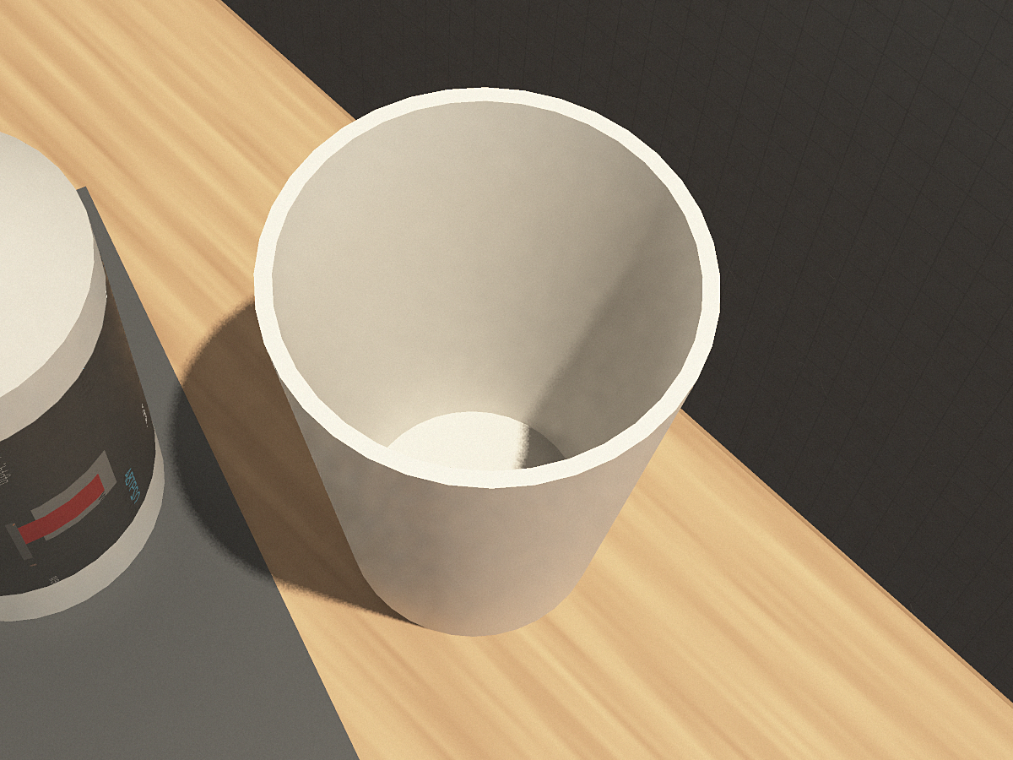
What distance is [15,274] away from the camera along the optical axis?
283mm

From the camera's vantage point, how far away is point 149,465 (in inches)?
14.18

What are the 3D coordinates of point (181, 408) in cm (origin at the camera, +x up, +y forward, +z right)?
(-0.6, 38.8, -7.4)

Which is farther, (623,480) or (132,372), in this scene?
(132,372)

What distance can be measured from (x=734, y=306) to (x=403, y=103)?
1.319 ft

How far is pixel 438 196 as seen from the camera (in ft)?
1.06

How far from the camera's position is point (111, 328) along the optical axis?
0.32 meters

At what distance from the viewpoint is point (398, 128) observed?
30.5 centimetres

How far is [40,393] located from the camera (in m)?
0.29

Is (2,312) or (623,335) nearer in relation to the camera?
(2,312)

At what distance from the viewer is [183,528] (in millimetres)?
375

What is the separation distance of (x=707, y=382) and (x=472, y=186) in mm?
438

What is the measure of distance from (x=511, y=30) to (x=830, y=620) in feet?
1.22

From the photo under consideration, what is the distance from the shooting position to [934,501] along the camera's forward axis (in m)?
0.67

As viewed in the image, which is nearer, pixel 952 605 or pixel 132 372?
pixel 132 372

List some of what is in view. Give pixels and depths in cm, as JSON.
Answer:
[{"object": "cup", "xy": [484, 340], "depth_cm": 36.5}]

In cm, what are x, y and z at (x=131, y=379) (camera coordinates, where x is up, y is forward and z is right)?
(0.0, 33.6, -7.3)

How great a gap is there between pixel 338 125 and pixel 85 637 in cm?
14.3
